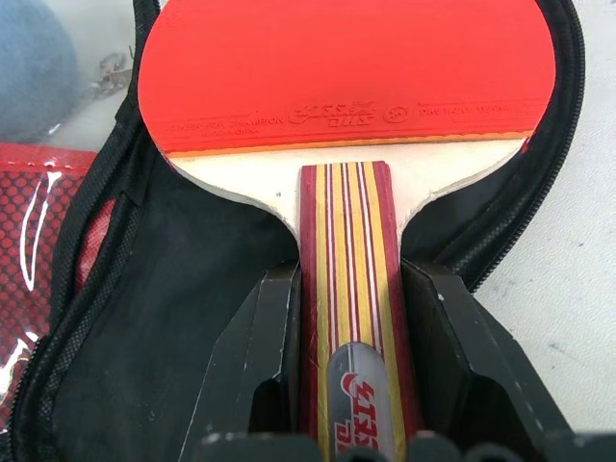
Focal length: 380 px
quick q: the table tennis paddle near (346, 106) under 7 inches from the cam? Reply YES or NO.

YES.

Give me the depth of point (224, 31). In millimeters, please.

125 millimeters.

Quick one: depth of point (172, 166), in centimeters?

11.8 centimeters.

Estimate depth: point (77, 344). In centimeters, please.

13.1 centimeters.

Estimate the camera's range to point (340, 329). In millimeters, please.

79 millimeters.

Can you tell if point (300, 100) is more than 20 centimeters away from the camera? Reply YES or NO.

NO.

